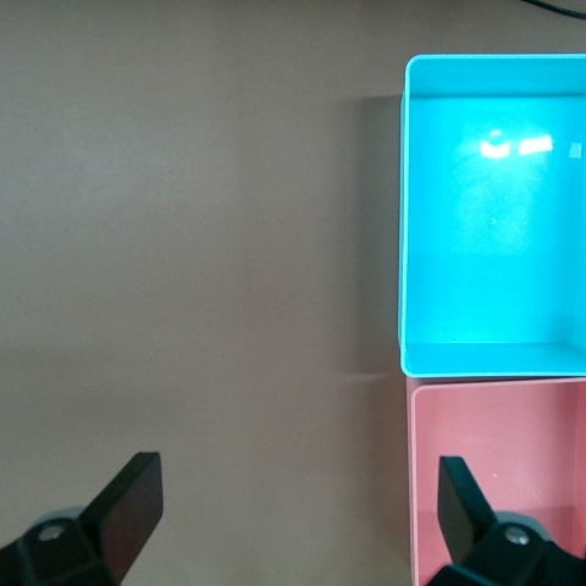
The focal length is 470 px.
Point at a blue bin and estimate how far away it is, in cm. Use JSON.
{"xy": [525, 147], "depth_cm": 55.9}
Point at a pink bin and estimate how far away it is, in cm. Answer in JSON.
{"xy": [545, 446], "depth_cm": 61.1}
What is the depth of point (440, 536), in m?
0.631
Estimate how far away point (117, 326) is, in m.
0.593
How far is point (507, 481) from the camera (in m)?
0.619
